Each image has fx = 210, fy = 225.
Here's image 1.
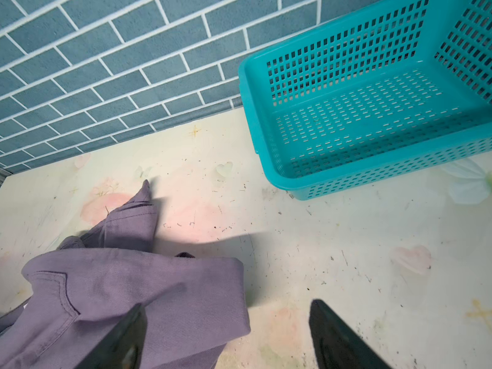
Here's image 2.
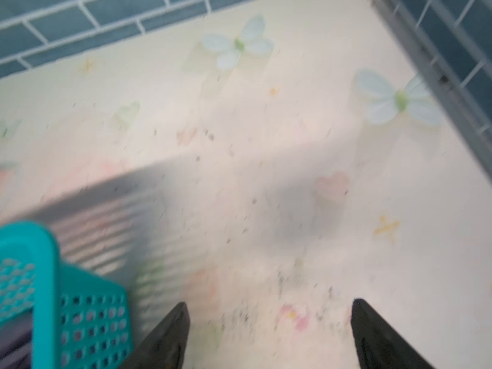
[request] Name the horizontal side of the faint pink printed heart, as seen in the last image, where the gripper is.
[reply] left
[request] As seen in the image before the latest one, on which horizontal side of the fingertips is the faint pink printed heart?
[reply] right
